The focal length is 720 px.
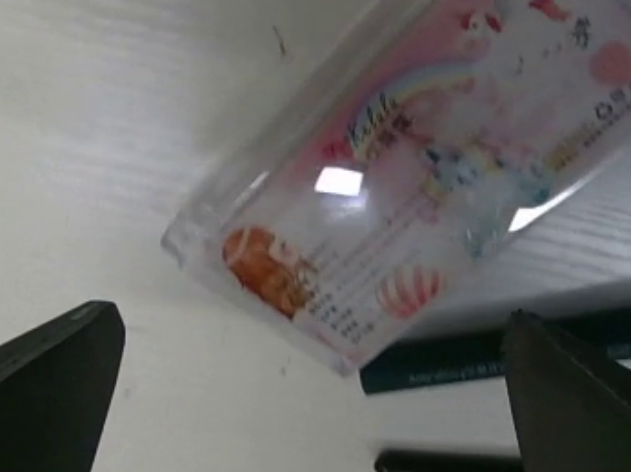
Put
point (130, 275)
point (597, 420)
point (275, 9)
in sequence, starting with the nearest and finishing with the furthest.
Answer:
1. point (597, 420)
2. point (275, 9)
3. point (130, 275)

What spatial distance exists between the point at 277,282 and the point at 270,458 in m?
0.082

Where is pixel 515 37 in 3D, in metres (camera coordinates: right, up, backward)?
(0.041, 0.041, -0.145)

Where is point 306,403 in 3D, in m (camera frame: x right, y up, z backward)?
(-0.003, -0.052, -0.219)

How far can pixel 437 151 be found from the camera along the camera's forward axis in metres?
0.158

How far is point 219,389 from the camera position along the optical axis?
219 mm

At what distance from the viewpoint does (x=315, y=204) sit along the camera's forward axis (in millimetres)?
167

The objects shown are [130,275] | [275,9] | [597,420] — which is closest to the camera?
[597,420]

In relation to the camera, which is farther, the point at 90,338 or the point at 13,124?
the point at 13,124

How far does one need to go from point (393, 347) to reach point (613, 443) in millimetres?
109

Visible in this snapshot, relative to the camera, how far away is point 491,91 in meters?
0.151

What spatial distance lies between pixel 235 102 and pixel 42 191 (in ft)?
0.192

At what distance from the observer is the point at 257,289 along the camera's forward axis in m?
0.181

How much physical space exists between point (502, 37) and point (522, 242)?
0.058 metres

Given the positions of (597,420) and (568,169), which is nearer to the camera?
(597,420)

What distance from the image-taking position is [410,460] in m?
0.224

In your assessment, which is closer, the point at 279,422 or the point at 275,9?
the point at 275,9

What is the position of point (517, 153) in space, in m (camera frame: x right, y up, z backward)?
(0.045, 0.018, -0.157)

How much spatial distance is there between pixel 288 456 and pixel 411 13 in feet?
0.484

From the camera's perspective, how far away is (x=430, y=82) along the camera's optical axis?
15.0 cm

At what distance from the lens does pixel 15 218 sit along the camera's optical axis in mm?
193

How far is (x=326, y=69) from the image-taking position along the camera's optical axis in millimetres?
162

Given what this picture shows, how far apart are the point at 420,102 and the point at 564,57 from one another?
0.031 m
